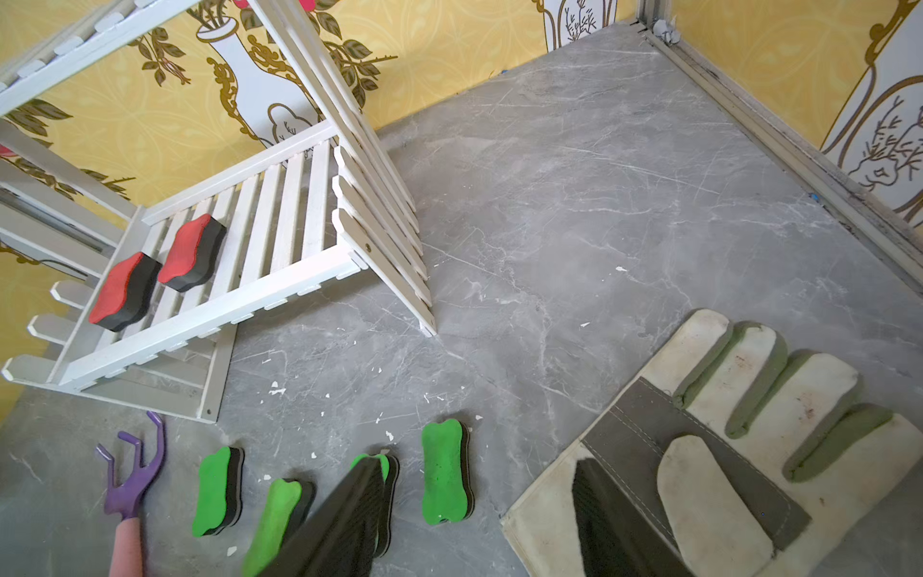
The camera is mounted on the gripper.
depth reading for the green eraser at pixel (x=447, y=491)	25.9 cm.
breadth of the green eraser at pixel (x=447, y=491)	3.6 cm.
